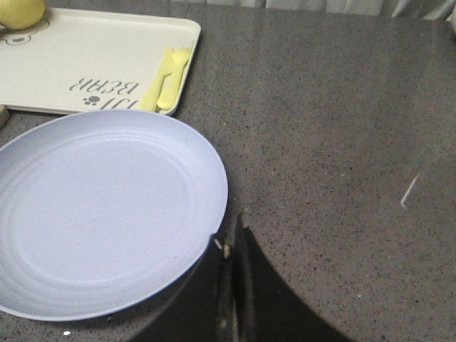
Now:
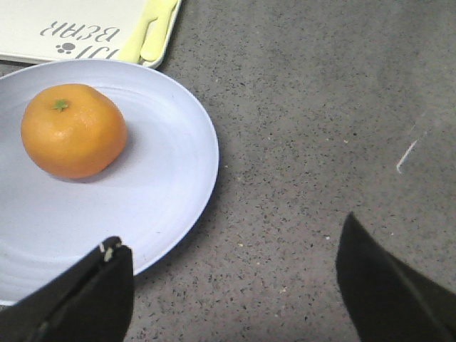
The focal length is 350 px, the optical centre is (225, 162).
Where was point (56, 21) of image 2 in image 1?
[83, 78]
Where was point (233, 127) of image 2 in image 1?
[240, 164]
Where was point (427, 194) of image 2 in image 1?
[420, 220]
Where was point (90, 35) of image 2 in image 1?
[112, 89]
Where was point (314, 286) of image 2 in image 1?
[318, 305]
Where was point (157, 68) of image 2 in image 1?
[171, 115]
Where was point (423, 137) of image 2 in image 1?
[414, 169]
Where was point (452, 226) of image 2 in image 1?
[445, 250]
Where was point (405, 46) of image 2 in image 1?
[394, 91]
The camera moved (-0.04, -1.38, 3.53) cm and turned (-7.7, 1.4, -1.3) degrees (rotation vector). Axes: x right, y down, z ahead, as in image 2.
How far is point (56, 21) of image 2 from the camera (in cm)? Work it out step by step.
Match in image 1: (83, 78)
Lens distortion: small
With the camera's turn undone = (83, 78) rotated by (7.7, -1.4, 1.3) degrees = (69, 22)
Disparity in x = 69 − 56 = 13 px
Pixels from centre = 69 − 225 = -156 px
Depth = (focal length × move right − pixels from centre × move ahead) / disparity = (350 × (-0.04) − (-156) × 3.53) / 13 = (-14 − (-550.68)) / 13 = 536.68 / 13 = 41.3 cm
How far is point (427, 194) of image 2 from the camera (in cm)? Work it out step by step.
Match in image 1: (420, 220)
Lens distortion: small
With the camera's turn undone = (420, 220) rotated by (7.7, -1.4, 1.3) degrees = (406, 176)
Disparity in x = 406 − 427 = -21 px
Pixels from centre = 406 − 225 = 181 px
Depth = (focal length × move right − pixels from centre × move ahead) / disparity = (350 × (-0.04) − 181 × 3.53) / (-21) = (-14 − 638.93) / (-21) = -652.93 / (-21) = 31.1 cm
